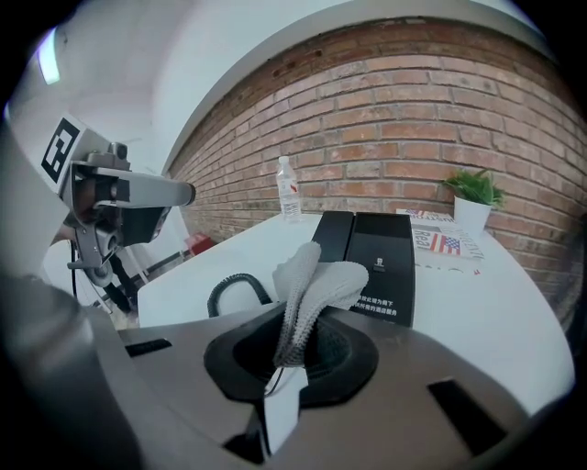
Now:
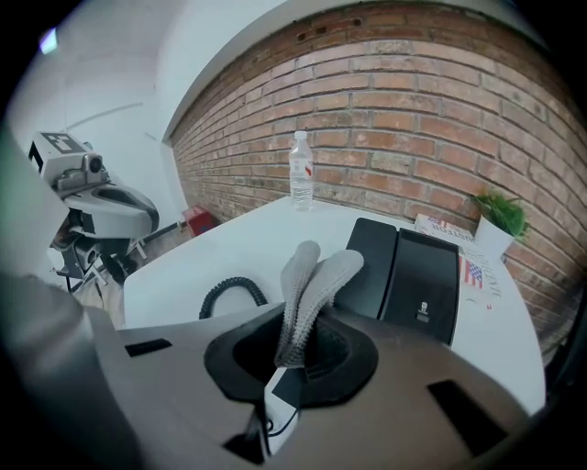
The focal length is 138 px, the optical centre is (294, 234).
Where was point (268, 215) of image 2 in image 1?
[263, 230]
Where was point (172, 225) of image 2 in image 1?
[175, 254]
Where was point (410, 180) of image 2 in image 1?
[382, 181]
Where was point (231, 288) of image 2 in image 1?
[235, 284]
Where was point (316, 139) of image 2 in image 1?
[299, 161]
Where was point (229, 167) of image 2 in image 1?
[227, 194]
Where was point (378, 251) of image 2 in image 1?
[339, 232]
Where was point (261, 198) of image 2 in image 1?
[258, 219]
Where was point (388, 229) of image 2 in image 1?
[346, 216]
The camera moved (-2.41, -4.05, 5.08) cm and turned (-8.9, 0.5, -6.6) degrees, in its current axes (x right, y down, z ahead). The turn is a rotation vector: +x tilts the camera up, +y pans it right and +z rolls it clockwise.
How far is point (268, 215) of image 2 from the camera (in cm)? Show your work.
Match in image 1: (263, 230)
Lens distortion: small
With the camera's turn undone = (263, 230) rotated by (8.9, -0.5, 6.6) degrees = (263, 205)
Disparity in y = 205 − 215 = -10 px
Pixels from centre = 205 − 234 = -29 px
Depth = (focal length × move down − pixels from centre × move ahead) ÷ disparity = (138 × (-4.05) − (-29) × 5.08) ÷ (-10) = (-558.9 − (-147.32)) ÷ (-10) = -411.58 ÷ (-10) = 41.2 cm
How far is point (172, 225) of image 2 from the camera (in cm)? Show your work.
Match in image 1: (175, 254)
Lens distortion: too large to triangulate
Estimated depth ≈ 201.5 cm
